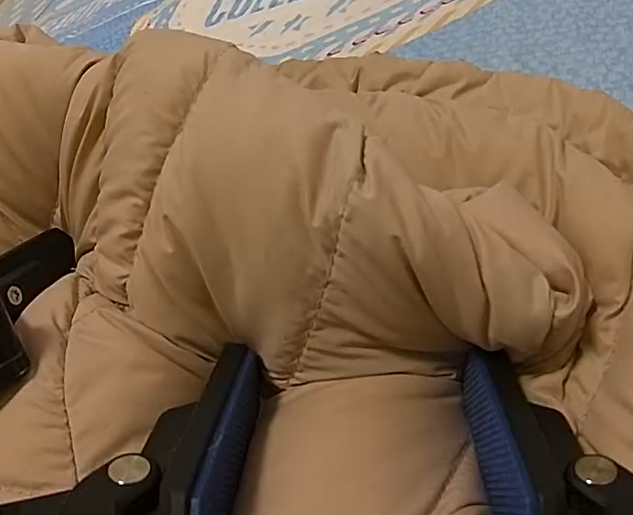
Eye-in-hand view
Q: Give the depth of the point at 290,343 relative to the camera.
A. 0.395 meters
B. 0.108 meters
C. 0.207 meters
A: B
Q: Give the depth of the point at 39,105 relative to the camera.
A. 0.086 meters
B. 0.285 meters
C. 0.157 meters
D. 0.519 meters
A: C
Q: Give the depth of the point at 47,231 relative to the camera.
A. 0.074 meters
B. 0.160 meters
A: B
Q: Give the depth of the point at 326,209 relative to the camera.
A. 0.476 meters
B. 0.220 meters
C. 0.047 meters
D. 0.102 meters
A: D
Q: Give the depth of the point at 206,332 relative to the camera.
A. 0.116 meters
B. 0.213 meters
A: A
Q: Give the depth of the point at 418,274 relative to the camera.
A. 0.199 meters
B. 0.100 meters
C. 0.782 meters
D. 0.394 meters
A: B
